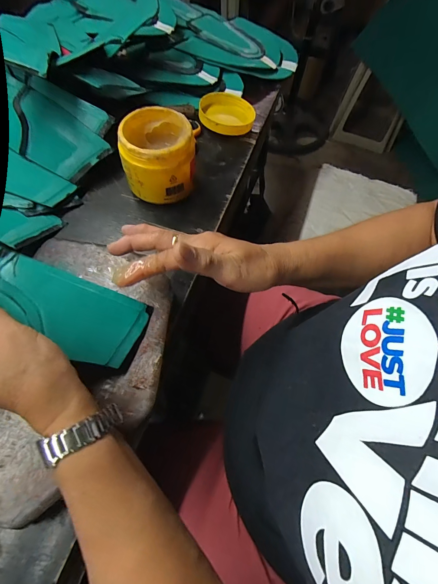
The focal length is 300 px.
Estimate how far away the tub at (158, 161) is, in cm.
39.6
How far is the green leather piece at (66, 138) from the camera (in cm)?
41.1
